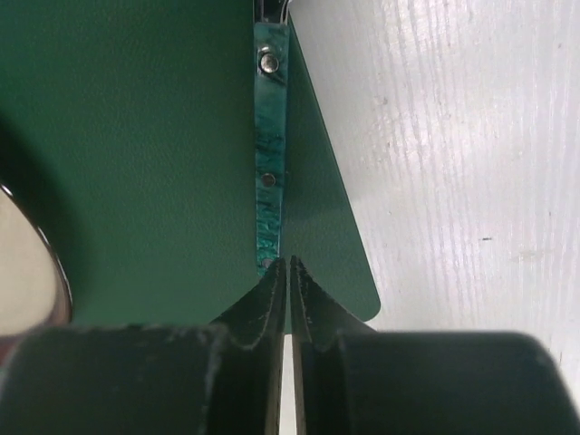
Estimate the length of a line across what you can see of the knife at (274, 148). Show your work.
Physical size ≈ 1.2 cm
Endpoints: (256, 148), (285, 148)
Size in pixels = 285 - 256 = 29 px
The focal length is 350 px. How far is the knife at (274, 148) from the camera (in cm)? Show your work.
Distance = focal length × physical size / size in pixels = 350 × 1.2 / 29 = 14.5 cm
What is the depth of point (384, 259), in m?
0.18
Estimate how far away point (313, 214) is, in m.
0.17
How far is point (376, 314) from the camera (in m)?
0.20
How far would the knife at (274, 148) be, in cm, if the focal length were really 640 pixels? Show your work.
Distance = focal length × physical size / size in pixels = 640 × 1.2 / 29 = 26.5 cm
